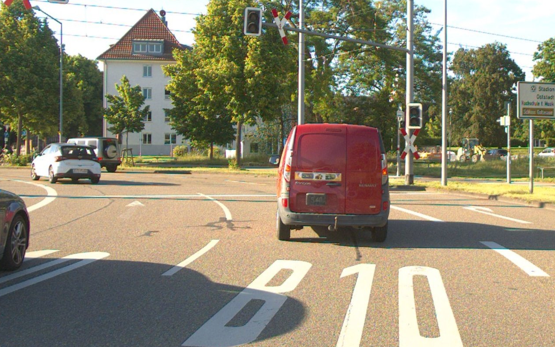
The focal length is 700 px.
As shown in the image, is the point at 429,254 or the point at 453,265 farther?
the point at 429,254

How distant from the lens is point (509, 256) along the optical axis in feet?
31.5

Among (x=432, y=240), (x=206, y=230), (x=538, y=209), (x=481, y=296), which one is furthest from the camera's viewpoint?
(x=538, y=209)

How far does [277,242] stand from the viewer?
1079cm

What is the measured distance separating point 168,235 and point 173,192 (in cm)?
1064

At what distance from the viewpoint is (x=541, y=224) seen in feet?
45.8

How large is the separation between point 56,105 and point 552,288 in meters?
47.8

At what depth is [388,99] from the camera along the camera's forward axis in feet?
189

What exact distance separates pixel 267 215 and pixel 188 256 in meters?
5.58

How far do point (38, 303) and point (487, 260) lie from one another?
5522 mm

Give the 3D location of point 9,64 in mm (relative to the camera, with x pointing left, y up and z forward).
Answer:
(18820, 7355, 50784)

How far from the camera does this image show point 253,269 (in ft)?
28.0

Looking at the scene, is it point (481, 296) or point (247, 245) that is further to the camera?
point (247, 245)

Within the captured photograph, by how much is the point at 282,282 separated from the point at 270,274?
0.51 m

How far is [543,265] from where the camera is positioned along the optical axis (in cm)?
897

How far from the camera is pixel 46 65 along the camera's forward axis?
165 feet

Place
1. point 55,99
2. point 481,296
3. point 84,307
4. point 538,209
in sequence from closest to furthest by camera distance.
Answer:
point 84,307 < point 481,296 < point 538,209 < point 55,99

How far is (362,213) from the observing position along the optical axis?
1024cm

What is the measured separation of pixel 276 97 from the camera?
41.3m

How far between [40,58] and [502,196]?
1680 inches

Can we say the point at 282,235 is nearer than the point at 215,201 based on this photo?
Yes

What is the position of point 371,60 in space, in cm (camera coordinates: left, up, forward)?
(-736, 850, 5470)

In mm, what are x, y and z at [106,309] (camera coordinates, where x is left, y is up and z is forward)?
(1502, -1139, 6415)
